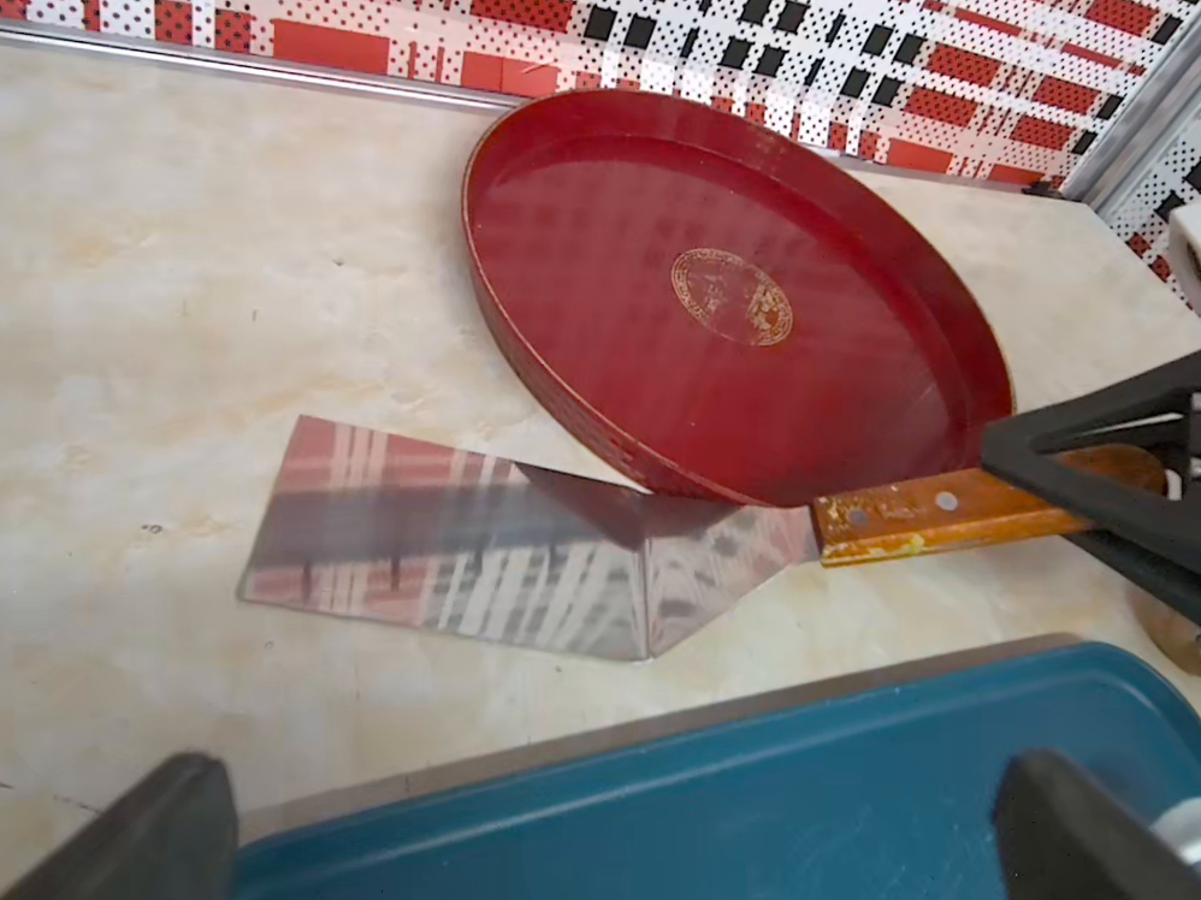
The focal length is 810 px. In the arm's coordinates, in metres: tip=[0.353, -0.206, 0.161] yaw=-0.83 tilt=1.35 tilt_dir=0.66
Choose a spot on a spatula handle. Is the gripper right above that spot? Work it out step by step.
Spatula handle: pixel (913, 514)
Going straight down, the gripper lands: below the image
Error right in the image ≈ 0.142 m
Error up in the image ≈ 0.139 m
Image right, in the arm's axes = (cos(yaw), sin(yaw)) = (cos(-0.83), sin(-0.83)) = (0.675, -0.738)
Image up, in the arm's axes = (-sin(yaw), cos(yaw)) = (0.738, 0.675)
Move = error right × image right + error up × image up = 0.142 × (0.675, -0.738) + 0.139 × (0.738, 0.675) = (0.198, -0.011) m
Goal = tip + move = (0.353, -0.206) + (0.198, -0.011) = (0.551, -0.217) m
Distance to move = √(0.198² + (-0.011)²) = 0.198 m
Lined up (within 0.02 m)? 0.198 ≥ 0.02, so no
